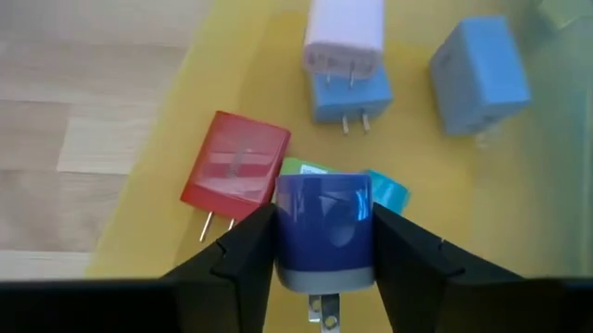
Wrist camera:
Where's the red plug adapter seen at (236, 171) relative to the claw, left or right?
Left
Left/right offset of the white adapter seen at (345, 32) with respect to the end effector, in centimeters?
Right by 1.4 centimeters
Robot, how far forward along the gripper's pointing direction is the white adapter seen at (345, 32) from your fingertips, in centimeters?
7.0 centimeters
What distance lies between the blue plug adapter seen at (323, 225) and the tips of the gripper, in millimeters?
25 millimeters
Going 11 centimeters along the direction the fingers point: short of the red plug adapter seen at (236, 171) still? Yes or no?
No
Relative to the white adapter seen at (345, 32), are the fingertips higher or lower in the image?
Lower
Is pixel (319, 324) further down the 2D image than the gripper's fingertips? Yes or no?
Yes
